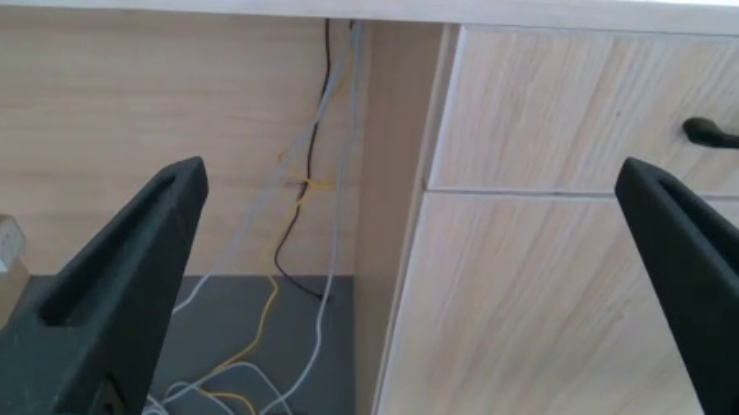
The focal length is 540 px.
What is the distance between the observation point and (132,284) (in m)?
0.092

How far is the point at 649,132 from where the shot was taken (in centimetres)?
37.3

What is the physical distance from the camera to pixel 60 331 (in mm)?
80

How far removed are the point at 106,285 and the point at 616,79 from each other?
0.327 m

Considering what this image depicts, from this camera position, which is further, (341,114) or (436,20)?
(341,114)

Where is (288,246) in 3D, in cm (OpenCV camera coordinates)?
(-17.6, 8.5, 117.4)

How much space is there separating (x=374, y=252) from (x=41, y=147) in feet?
2.156

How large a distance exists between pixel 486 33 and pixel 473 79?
3.2cm

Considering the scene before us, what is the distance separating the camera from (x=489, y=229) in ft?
1.418

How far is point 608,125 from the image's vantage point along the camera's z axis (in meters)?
0.367

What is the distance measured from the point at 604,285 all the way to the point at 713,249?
0.423 meters

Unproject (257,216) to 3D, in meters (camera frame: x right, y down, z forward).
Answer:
(-0.227, 0.020, 1.097)

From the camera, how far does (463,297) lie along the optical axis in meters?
0.492

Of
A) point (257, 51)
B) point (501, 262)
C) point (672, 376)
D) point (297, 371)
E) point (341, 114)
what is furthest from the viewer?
point (297, 371)

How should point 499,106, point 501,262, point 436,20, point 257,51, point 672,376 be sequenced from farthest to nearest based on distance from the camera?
1. point 257,51
2. point 672,376
3. point 501,262
4. point 499,106
5. point 436,20

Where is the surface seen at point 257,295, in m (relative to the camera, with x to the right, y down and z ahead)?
(-0.247, 0.194, 1.197)

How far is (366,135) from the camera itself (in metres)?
0.859

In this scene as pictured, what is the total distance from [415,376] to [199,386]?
639 mm

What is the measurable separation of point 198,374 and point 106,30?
668 millimetres

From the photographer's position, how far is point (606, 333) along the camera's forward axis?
21.77 inches

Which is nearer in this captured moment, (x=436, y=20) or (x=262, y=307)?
(x=436, y=20)

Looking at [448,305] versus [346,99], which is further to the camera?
[346,99]

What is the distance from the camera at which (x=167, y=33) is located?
2.628 ft
